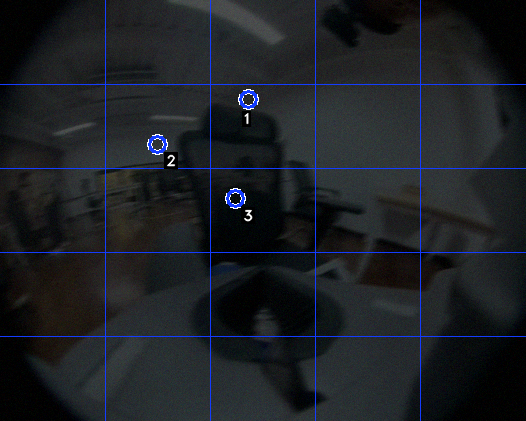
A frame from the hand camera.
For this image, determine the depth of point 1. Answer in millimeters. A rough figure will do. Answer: 2554 mm.
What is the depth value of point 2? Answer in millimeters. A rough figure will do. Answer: 3127 mm.
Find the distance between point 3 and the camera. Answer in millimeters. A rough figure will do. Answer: 543 mm.
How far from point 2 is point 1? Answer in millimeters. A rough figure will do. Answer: 3269 mm.
